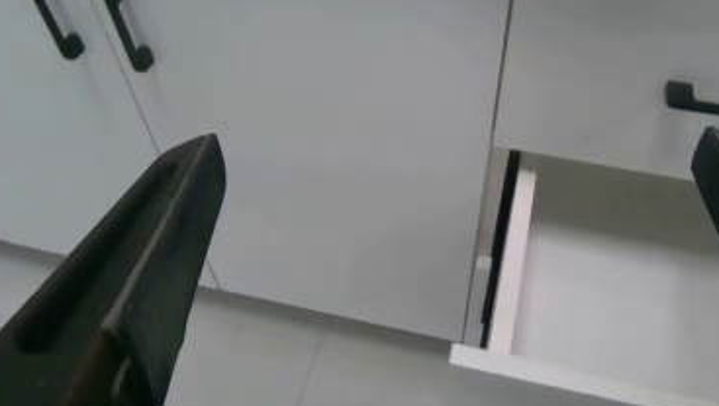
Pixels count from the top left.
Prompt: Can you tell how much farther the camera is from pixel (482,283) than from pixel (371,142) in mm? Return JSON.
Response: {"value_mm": 152}

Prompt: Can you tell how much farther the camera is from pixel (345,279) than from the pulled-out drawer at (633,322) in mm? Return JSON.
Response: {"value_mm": 202}

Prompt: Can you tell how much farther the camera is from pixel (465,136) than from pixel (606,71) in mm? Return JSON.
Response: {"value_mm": 106}

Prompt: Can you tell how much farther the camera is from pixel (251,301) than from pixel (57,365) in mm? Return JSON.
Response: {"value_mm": 1067}

